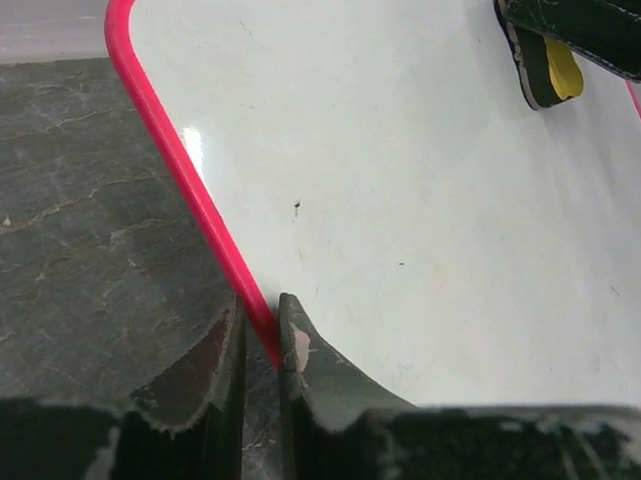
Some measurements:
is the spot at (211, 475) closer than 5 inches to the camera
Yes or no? yes
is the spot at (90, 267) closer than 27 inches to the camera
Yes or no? yes
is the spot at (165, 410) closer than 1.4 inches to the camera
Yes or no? no
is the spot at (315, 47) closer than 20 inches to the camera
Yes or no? yes
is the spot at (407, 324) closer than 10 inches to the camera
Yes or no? yes
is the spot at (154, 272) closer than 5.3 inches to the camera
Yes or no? no
